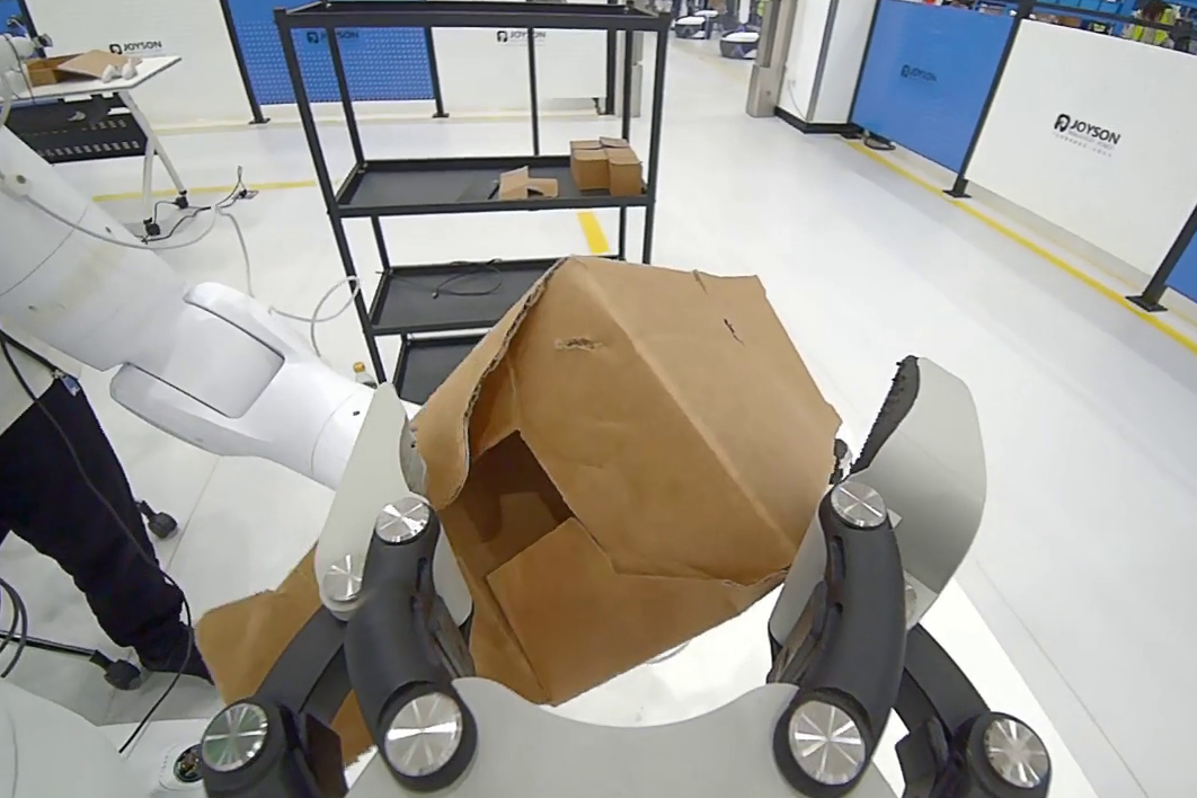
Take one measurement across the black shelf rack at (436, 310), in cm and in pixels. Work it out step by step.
Physical size ≈ 75.4 cm
Edges: (325, 200), (654, 204)
Size in pixels = sqrt((654 - 325)^2 + (204 - 200)^2) = 329 px
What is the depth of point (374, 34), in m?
3.304
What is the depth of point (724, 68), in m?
4.773
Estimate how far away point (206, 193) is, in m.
2.543
